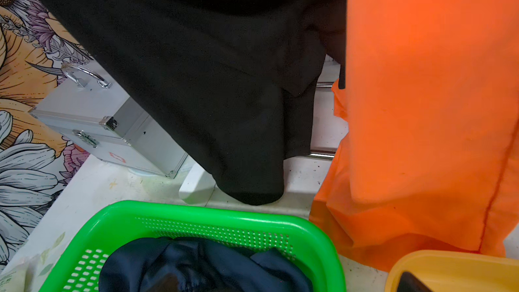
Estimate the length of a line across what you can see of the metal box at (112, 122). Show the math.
True span ~ 28.3 cm
Opposite edges: (59, 85), (178, 168)
Span in pixels = sqrt((178 - 59)**2 + (168 - 85)**2) = 145 px
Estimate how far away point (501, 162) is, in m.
0.154
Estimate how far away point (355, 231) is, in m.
0.265
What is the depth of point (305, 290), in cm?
26.8
